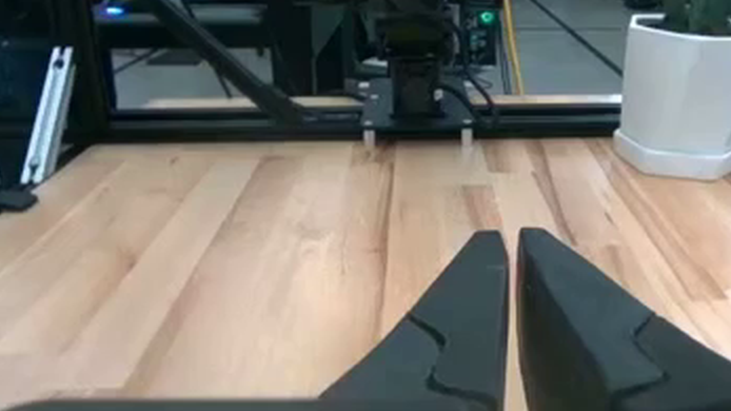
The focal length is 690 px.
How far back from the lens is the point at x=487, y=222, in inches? 22.3 inches, roughly.
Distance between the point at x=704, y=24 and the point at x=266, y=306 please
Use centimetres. 46.4 centimetres
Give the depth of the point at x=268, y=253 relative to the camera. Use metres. The camera is 0.537 metres from the point at x=268, y=253.
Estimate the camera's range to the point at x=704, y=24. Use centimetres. Maybe 59.3 centimetres.
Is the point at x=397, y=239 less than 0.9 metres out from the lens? yes
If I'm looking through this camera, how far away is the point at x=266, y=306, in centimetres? Depth: 46.9 centimetres.
